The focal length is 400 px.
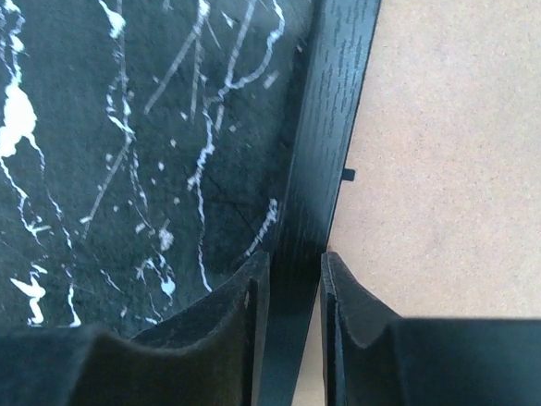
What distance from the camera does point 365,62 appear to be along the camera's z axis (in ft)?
0.45

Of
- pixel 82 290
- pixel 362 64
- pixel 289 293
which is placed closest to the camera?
pixel 362 64

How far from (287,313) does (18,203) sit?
0.376 feet

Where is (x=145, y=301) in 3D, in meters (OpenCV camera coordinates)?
(-0.054, 0.043, 0.181)

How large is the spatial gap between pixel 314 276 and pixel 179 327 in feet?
0.28

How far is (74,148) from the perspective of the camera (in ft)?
0.53

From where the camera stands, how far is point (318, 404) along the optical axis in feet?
0.64

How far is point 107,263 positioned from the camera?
0.576 feet

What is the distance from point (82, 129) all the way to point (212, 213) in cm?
5.7

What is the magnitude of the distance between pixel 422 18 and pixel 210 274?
0.13 meters

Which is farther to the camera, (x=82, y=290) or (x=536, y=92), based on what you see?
(x=82, y=290)

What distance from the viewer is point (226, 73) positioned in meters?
0.15

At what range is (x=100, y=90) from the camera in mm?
155

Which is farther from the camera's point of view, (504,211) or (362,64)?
(504,211)

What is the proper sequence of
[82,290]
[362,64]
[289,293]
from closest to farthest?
1. [362,64]
2. [289,293]
3. [82,290]

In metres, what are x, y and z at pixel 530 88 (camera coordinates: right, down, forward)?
(0.102, -0.045, 0.148)

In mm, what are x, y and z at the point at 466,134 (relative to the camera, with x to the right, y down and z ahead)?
(79, -28, 154)

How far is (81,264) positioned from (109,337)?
0.491 ft

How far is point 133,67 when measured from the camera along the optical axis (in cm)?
15.2

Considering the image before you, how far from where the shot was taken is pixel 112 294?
180mm

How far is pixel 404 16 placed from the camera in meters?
0.14

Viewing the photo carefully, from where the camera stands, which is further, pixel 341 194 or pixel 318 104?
pixel 341 194

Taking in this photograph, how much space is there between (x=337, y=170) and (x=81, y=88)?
9.8cm
